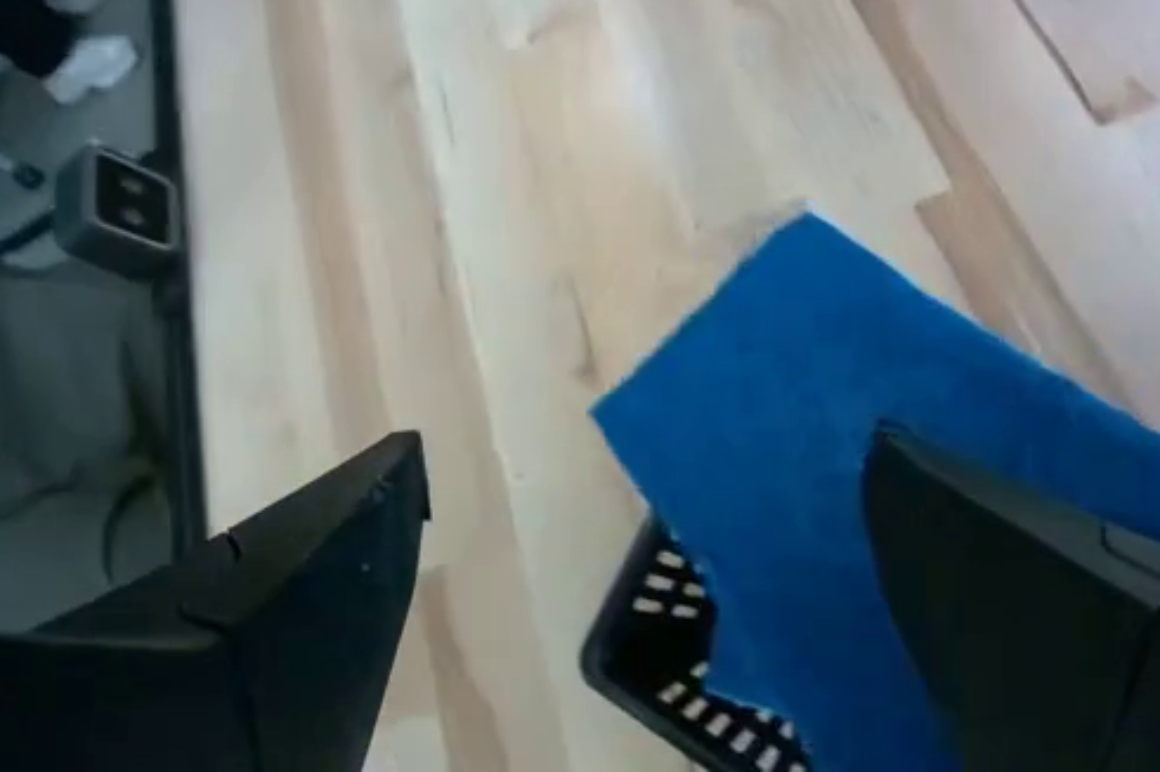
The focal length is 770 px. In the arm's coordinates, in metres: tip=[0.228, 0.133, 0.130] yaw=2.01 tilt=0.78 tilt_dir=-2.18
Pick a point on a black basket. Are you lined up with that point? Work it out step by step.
Black basket: at (646, 650)
Going straight down, the gripper lands at: (835, 535)
Error right in the image ≈ -0.042 m
Error up in the image ≈ -0.031 m
Image right, in the arm's axes = (cos(yaw), sin(yaw)) = (cos(2.01), sin(2.01)) = (-0.425, 0.905)
Image up, in the arm's axes = (-sin(yaw), cos(yaw)) = (-0.905, -0.425)
Move = error right × image right + error up × image up = -0.042 × (-0.425, 0.905) + (-0.031) × (-0.905, -0.425) = (0.046, -0.025) m
Goal = tip + move = (0.228, 0.133) + (0.046, -0.025) = (0.274, 0.108) m
Distance to move = √(0.046² + (-0.025)²) = 0.052 m
Lined up (within 0.02 m)? 0.052 ≥ 0.02, so no
